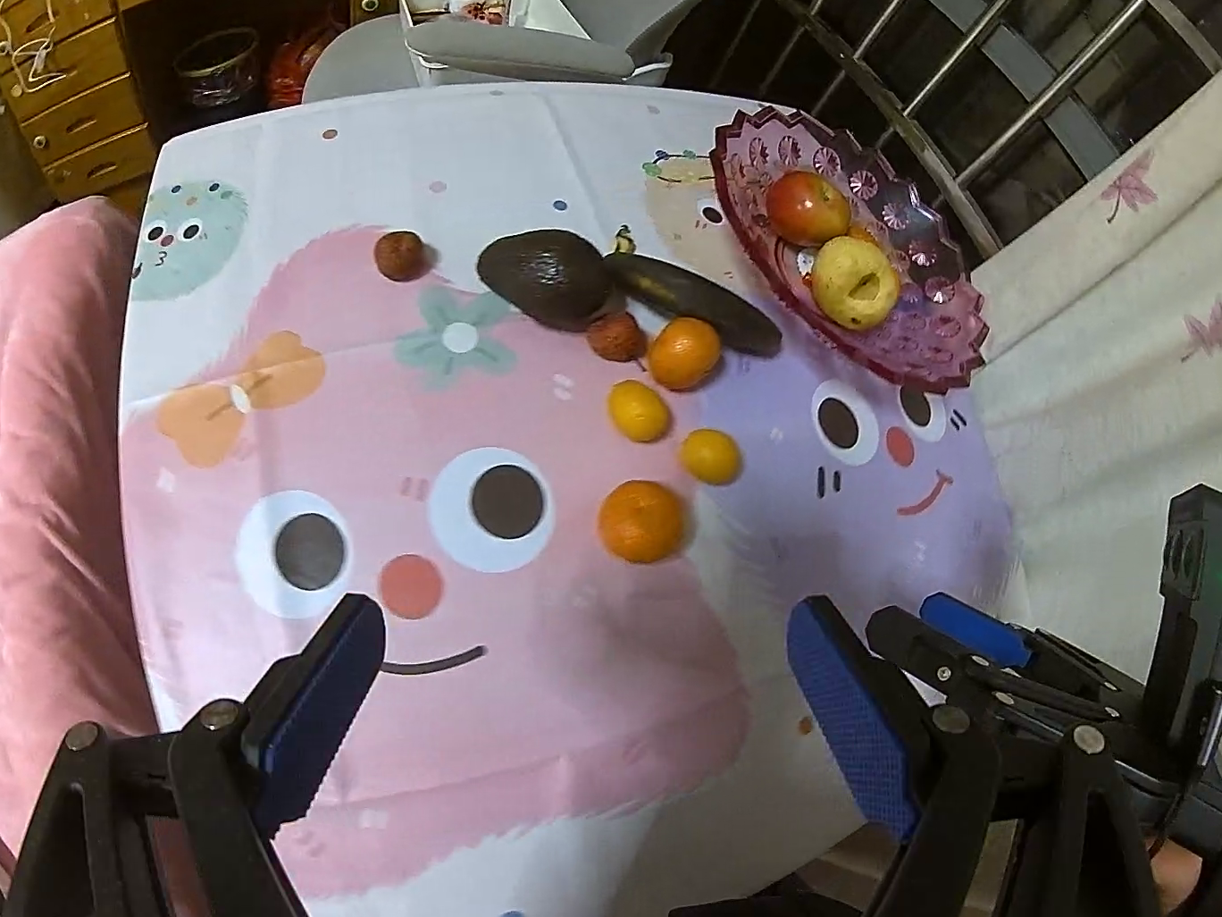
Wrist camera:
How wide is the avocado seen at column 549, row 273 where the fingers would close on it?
74 millimetres
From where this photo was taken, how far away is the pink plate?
387 millimetres
